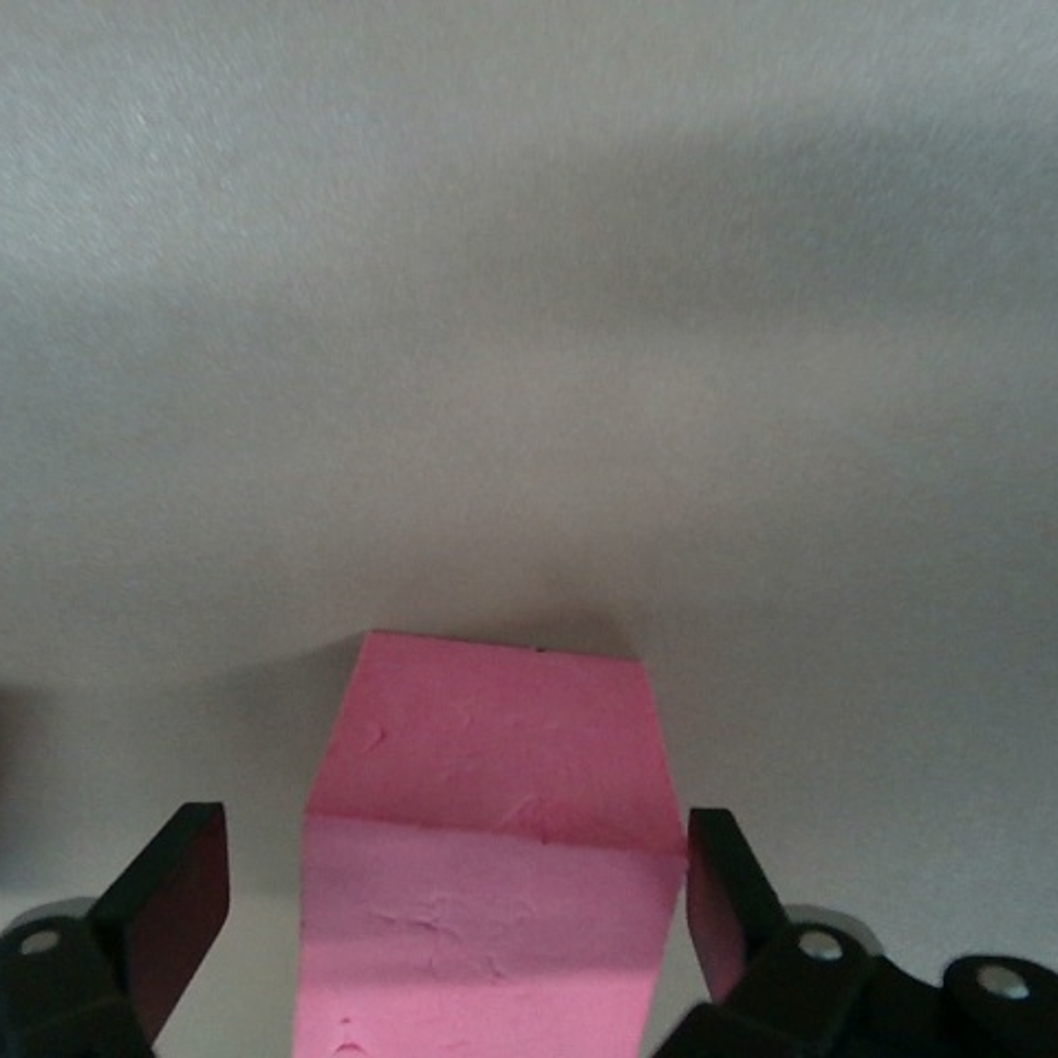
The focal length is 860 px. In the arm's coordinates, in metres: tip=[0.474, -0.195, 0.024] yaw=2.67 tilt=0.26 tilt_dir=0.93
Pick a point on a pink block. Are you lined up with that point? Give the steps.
Pink block: at (494, 854)
Spot straight below the gripper: (455, 861)
Error right in the image ~ 0.010 m
Error up in the image ~ 0.025 m
Image right, in the arm's axes = (cos(yaw), sin(yaw)) = (cos(2.67), sin(2.67)) = (-0.891, 0.454)
Image up, in the arm's axes = (-sin(yaw), cos(yaw)) = (-0.454, -0.891)
Move = error right * image right + error up * image up = 0.010 * (-0.891, 0.454) + 0.025 * (-0.454, -0.891) = (-0.020, -0.018) m
Target = tip + move = (0.474, -0.195) + (-0.020, -0.018) = (0.454, -0.213) m
Length of the move = sqrt((-0.020)**2 + (-0.018)**2) = 0.027 m
Lined up (within 0.02 m)? 0.027 >= 0.02, so no
